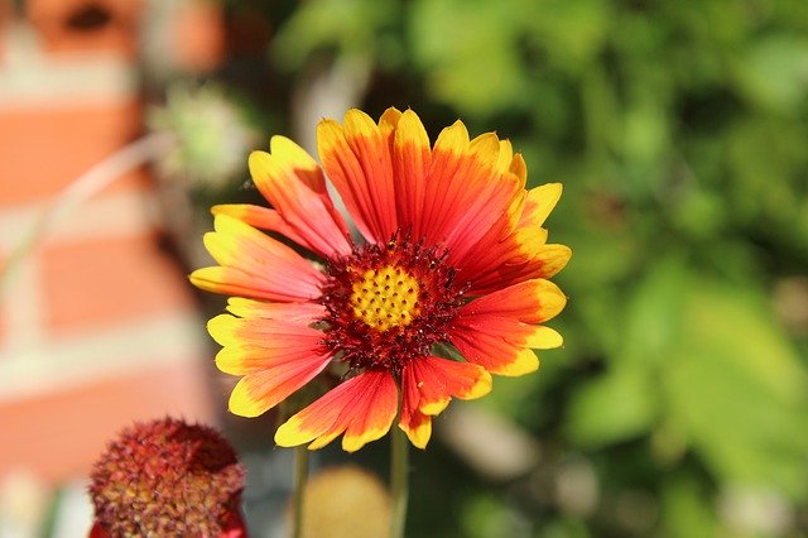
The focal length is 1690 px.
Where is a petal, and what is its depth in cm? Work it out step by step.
Position in the image: (361, 169)
Edges: (346, 114), (380, 241)
Size in pixels = √((380 - 346)² + (241 - 114)²) = 131 px
Actual size ≈ 2.3 cm
Distance from the camera = focal length · actual size / size in pixels = 1690 · 2.3 / 131 = 29.7 cm
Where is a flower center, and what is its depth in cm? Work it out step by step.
Position in the image: (389, 303)
Edges: (323, 342), (453, 268)
Size in pixels = √((453 - 323)² + (342 - 268)²) = 150 px
Actual size ≈ 2.8 cm
Distance from the camera = focal length · actual size / size in pixels = 1690 · 2.8 / 150 = 31.5 cm
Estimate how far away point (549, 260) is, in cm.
28.1
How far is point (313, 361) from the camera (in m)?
0.296
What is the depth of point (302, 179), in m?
0.306
